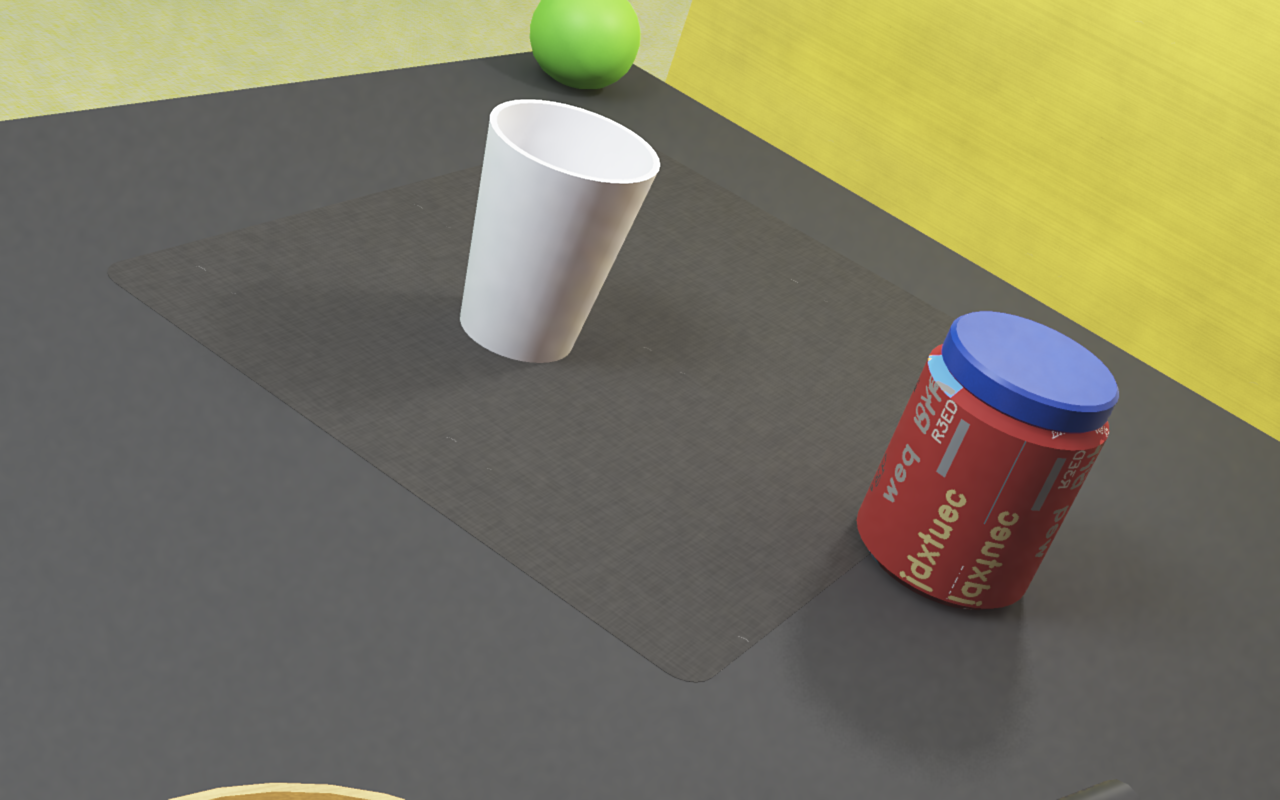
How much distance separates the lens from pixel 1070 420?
745mm

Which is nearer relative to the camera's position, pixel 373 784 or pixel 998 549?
pixel 373 784

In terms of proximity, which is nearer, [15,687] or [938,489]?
[15,687]

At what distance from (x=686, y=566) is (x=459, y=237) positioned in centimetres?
28.9

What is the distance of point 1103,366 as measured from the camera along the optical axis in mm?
787

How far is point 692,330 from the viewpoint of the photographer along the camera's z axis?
95.5 centimetres

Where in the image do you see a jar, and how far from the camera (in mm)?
(987,460), 754 mm

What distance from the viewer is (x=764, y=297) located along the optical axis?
102.0 centimetres

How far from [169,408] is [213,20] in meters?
2.144

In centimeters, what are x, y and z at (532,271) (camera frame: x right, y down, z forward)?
(-5.2, -6.3, 83.6)

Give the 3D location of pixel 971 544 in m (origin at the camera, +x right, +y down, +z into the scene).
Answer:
(0.149, 0.065, 0.773)

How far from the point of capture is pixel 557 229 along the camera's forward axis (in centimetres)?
82.1

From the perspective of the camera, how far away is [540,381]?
0.857 metres

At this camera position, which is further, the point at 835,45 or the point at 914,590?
the point at 835,45

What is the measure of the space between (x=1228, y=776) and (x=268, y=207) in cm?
55.9

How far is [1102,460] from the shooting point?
974 mm

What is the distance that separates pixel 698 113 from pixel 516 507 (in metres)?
0.563

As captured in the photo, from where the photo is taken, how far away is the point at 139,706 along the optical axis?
1.936 ft
